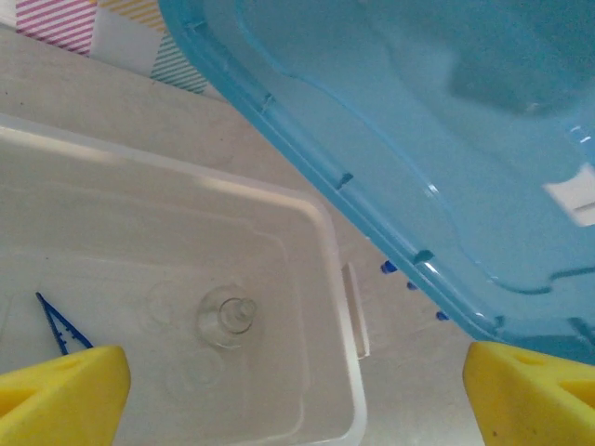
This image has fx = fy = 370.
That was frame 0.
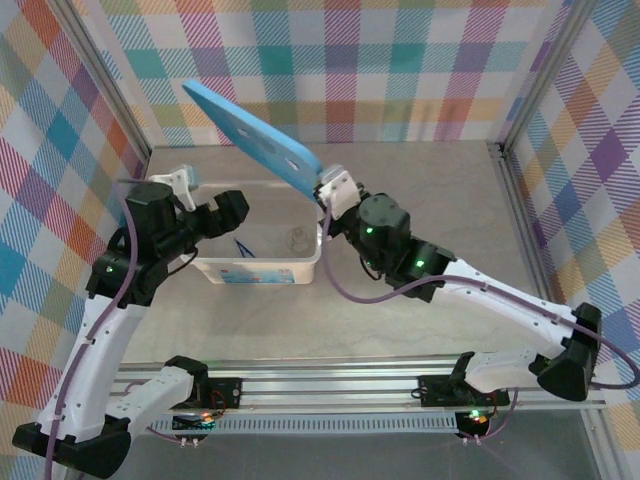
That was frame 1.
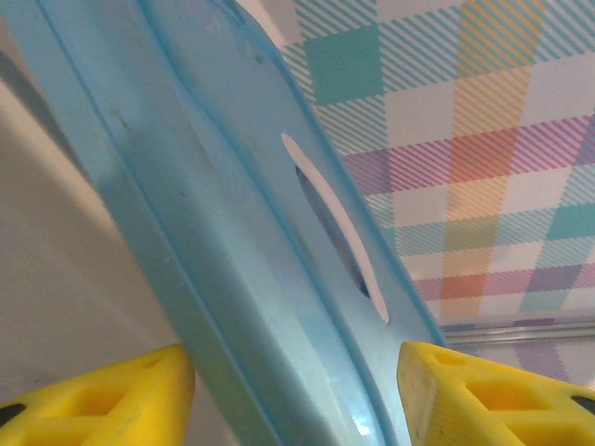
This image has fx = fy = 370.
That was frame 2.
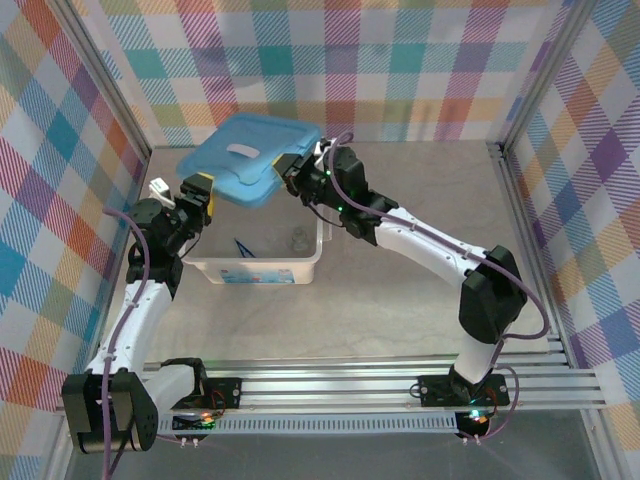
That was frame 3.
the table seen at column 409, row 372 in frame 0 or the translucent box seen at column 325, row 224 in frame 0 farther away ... the table
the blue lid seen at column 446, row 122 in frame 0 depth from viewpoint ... 6.5 in
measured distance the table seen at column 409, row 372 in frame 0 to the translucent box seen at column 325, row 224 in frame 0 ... 13.5 in
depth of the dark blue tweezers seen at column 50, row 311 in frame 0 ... 14.0 in
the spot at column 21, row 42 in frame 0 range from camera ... 19.1 in
